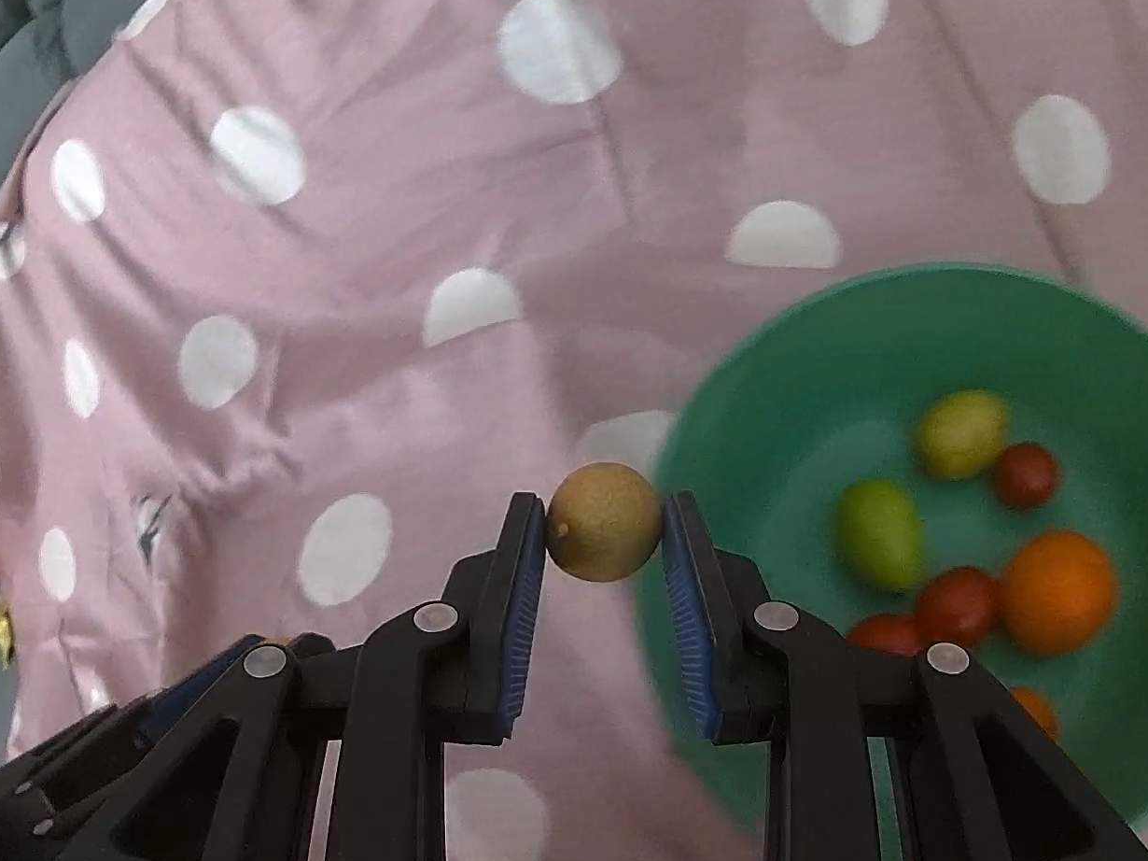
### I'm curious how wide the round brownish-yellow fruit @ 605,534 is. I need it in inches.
0.9 inches

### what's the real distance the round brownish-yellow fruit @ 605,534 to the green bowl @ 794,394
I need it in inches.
5.0 inches

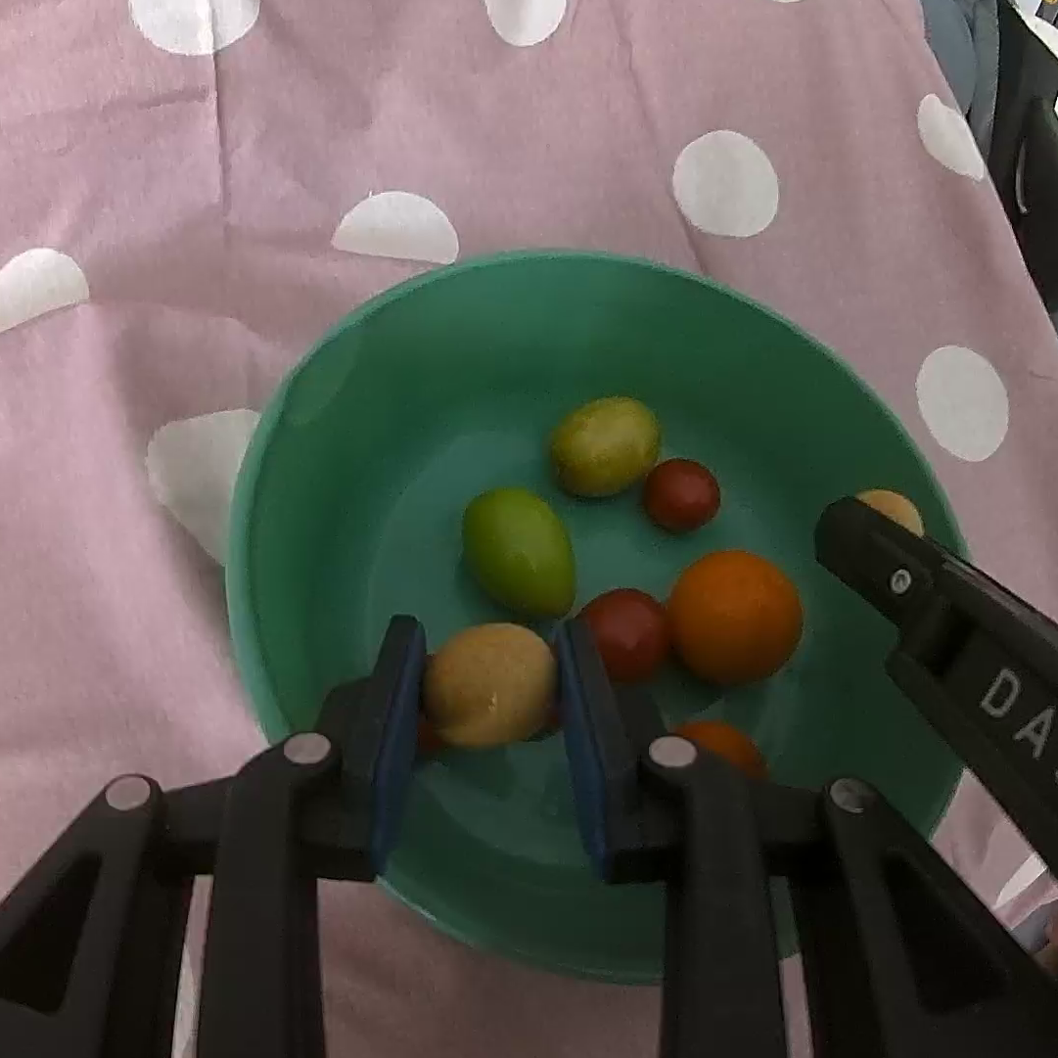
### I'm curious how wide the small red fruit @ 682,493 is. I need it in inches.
1.1 inches

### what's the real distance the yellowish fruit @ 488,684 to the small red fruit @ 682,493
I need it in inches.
5.1 inches

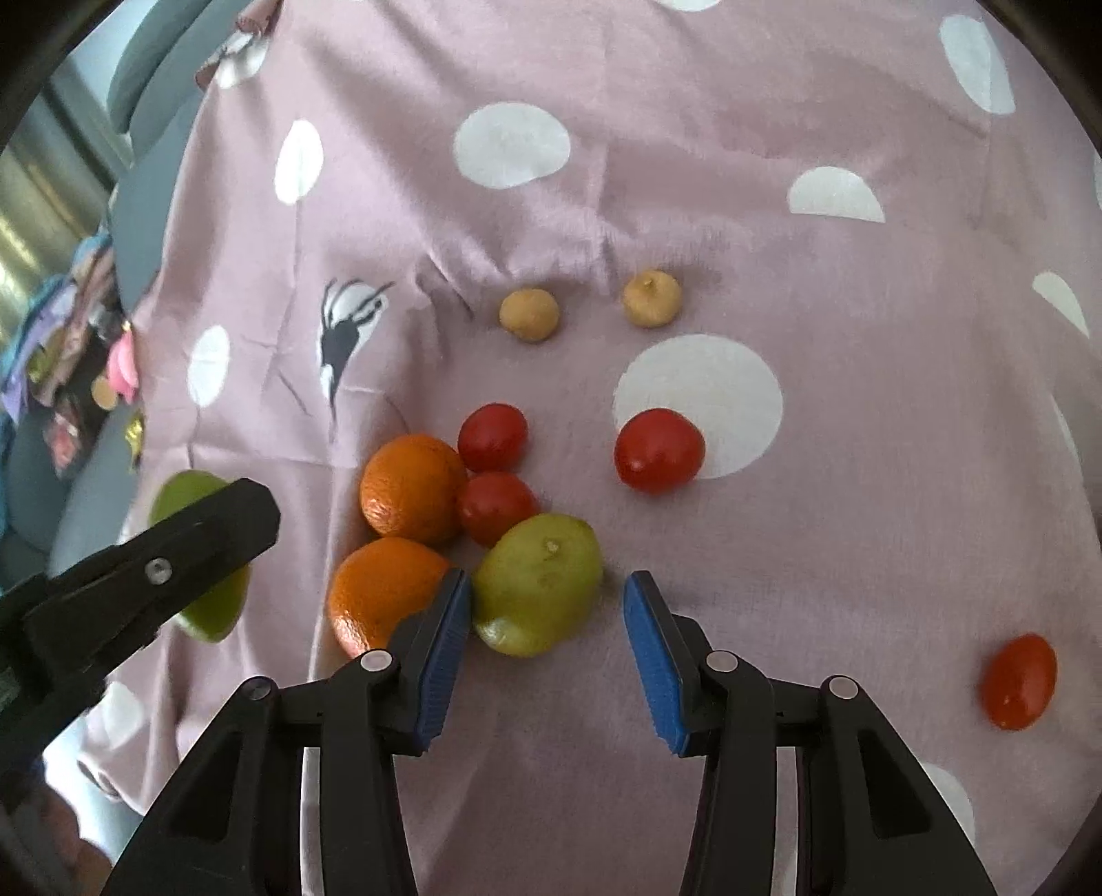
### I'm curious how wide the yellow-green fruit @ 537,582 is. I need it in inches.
1.7 inches

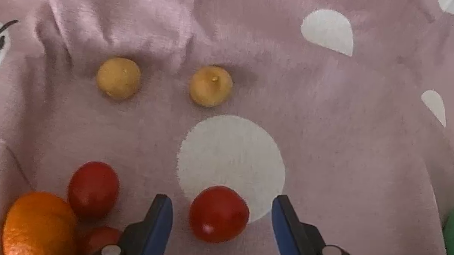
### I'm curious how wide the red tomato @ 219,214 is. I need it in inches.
1.2 inches

